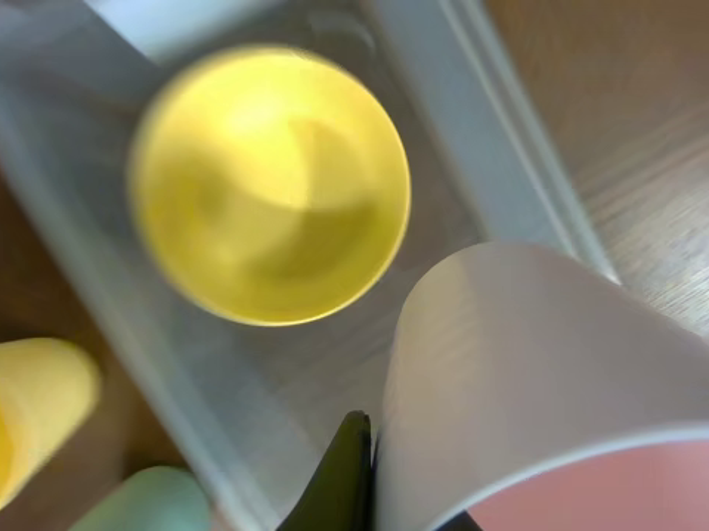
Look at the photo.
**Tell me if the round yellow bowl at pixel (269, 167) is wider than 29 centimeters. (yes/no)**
no

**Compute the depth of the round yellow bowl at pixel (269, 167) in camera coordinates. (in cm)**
The picture puts the round yellow bowl at pixel (269, 167) at a depth of 25.0 centimeters.

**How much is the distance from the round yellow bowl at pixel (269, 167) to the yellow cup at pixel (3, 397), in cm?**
A straight line from the round yellow bowl at pixel (269, 167) to the yellow cup at pixel (3, 397) would be 15.6 centimeters long.

